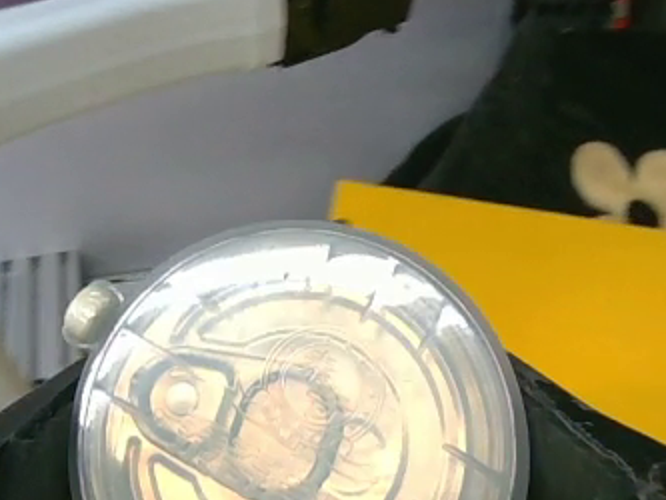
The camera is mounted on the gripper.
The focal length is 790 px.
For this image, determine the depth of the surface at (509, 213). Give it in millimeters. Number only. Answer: 426
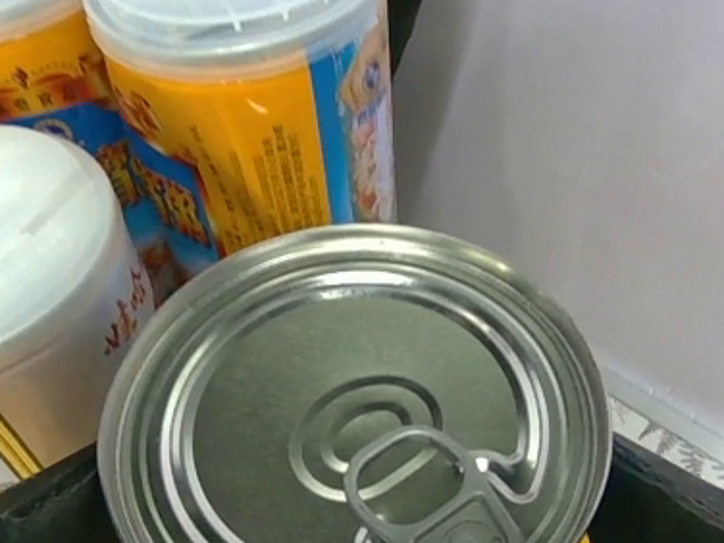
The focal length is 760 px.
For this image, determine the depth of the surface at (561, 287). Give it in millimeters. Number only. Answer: 662
